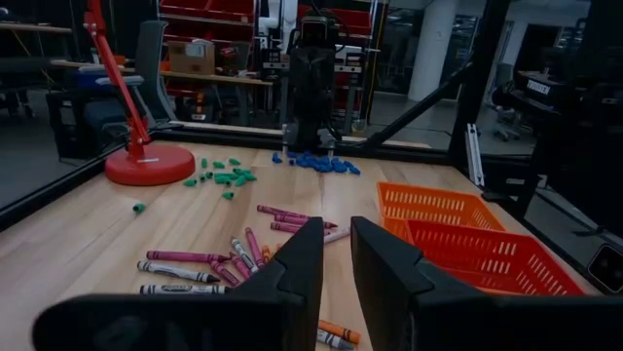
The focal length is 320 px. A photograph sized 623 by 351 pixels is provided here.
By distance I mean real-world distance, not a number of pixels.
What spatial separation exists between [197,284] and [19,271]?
0.18 meters

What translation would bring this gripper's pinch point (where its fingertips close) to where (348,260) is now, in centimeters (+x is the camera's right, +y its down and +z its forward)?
(3.3, 8.3, 28.3)

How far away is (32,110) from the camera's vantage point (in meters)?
3.46

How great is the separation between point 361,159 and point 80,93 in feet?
8.46

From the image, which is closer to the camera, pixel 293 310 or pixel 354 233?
pixel 293 310

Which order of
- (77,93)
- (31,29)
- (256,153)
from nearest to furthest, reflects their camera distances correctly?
(256,153)
(77,93)
(31,29)

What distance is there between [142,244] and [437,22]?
5.37 m

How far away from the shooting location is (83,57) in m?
2.86

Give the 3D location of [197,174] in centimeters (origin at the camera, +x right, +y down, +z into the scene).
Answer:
(-21.6, -0.8, 58.5)

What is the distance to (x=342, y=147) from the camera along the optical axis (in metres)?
0.76

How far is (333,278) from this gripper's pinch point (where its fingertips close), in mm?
267

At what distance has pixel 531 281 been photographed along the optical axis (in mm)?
346

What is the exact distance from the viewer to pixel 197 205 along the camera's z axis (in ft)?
1.57

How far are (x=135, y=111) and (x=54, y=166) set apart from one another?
258.8cm

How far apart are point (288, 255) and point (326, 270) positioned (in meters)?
0.31

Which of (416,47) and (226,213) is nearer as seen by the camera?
(226,213)

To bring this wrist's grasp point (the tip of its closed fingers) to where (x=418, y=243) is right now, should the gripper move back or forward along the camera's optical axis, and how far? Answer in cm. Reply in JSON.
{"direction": "forward", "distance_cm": 27.1}

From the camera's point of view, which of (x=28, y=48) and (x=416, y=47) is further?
(x=416, y=47)

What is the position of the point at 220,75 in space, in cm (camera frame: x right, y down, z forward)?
(-82.6, -91.1, 278.6)

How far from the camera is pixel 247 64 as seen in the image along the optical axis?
3026 mm

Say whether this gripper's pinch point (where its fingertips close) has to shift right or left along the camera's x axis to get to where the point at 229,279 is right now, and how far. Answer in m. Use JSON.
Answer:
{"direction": "left", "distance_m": 0.099}

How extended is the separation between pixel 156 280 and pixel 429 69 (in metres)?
5.24

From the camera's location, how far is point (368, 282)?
0.09 meters

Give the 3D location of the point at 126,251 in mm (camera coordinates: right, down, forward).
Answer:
(-219, 84, 365)

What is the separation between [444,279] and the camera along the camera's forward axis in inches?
2.52

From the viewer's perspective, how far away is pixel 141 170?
1.712 ft

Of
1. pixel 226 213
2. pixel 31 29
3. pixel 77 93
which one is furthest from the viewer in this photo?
pixel 31 29
